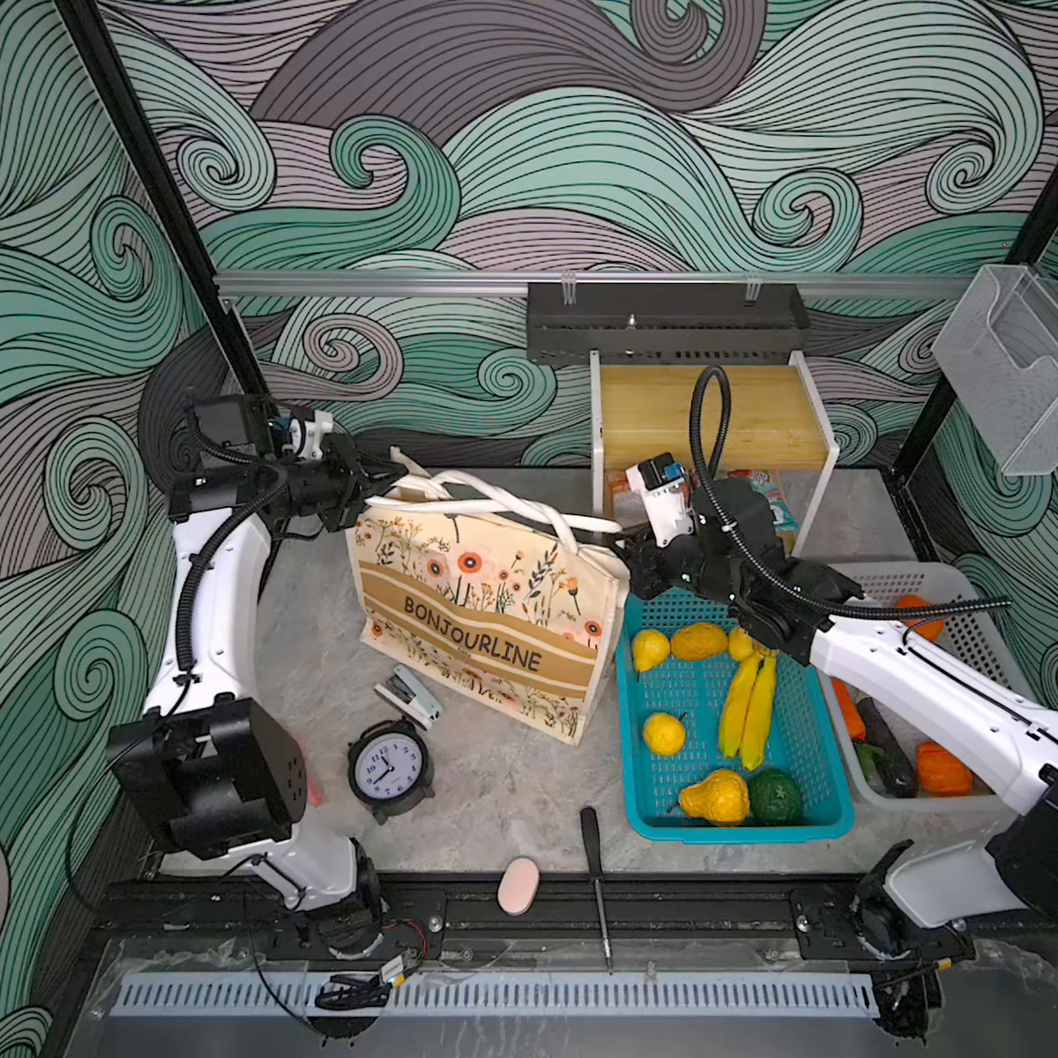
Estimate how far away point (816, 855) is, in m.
0.81
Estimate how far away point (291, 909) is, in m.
0.62
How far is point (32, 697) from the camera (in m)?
0.68
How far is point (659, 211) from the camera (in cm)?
90.5
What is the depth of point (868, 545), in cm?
113.3
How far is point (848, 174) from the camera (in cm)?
86.6
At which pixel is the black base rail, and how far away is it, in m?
(420, 914), 0.760 m
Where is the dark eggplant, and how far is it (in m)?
(887, 770), 0.833 m
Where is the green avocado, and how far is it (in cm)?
(774, 796), 79.7 cm
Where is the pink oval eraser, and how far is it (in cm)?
(517, 888), 76.3 cm
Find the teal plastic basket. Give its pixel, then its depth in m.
(725, 749), 0.854 m
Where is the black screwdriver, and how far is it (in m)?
(589, 826), 0.810 m
